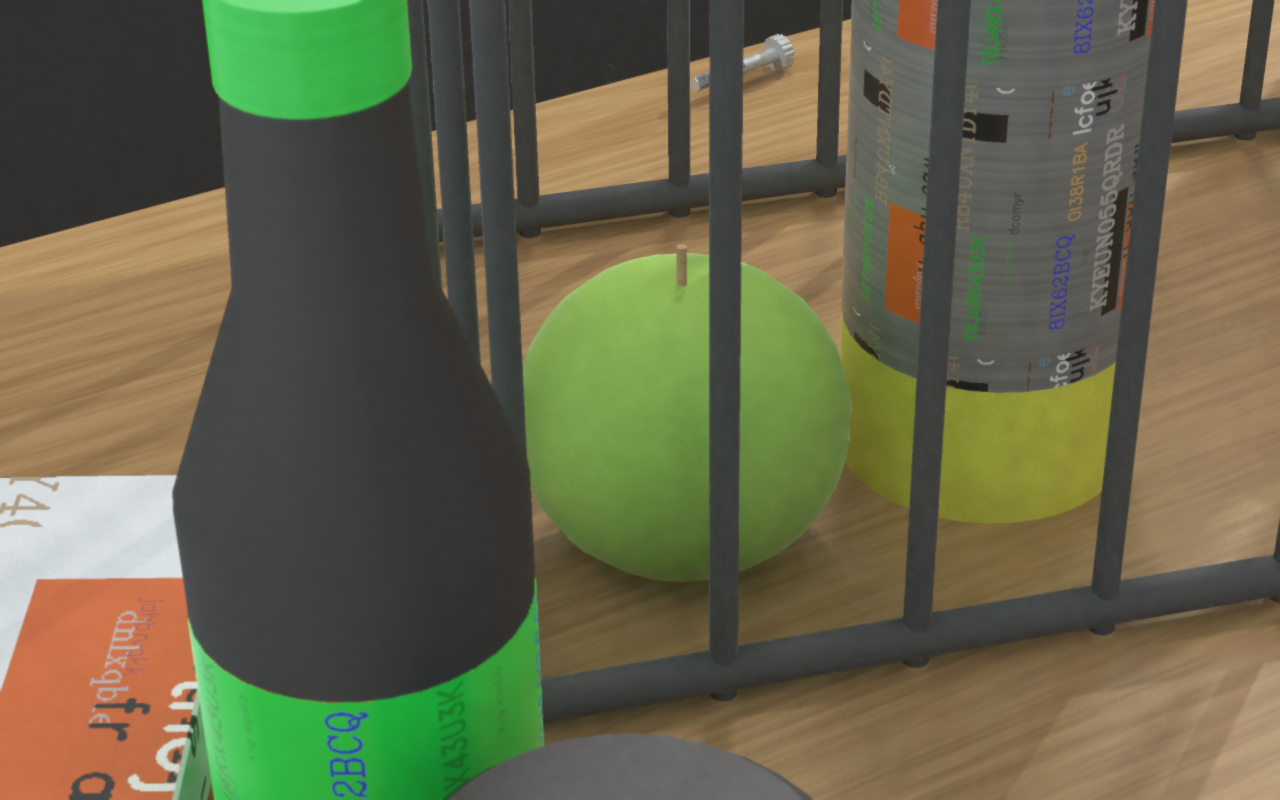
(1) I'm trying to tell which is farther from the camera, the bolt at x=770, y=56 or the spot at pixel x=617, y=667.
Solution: bolt at x=770, y=56
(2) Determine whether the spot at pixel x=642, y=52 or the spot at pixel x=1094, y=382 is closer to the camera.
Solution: spot at pixel x=1094, y=382
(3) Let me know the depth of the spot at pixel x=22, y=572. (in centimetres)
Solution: 51.0
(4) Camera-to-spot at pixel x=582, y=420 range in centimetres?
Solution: 58.2
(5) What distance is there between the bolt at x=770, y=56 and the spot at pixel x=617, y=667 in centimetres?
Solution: 32.7
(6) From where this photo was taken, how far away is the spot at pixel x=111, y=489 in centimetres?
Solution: 53.3
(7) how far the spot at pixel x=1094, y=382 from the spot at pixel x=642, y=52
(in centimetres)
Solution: 49.1
